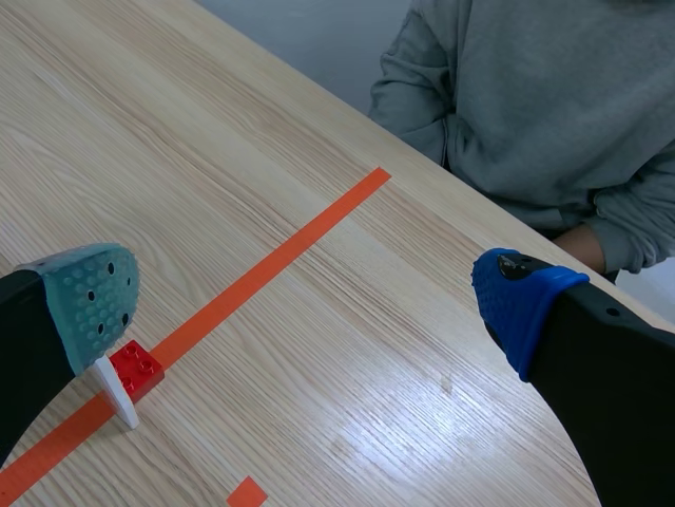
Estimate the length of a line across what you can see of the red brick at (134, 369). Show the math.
Actual size ≈ 3.5 cm
Endpoints: (118, 351), (151, 388)
Apparent size = √((151 − 118)² + (388 − 351)²) = 50 px
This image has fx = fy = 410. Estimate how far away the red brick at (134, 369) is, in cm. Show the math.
Depth = focal length × actual size ÷ apparent size = 410 × 3.5 ÷ 50 = 28.7 cm
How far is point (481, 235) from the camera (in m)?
0.453
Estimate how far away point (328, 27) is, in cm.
88.7
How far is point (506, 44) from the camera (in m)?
0.520
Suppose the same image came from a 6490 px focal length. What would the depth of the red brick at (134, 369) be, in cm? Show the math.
Depth = focal length × actual size ÷ apparent size = 6490 × 3.5 ÷ 50 = 454.3 cm
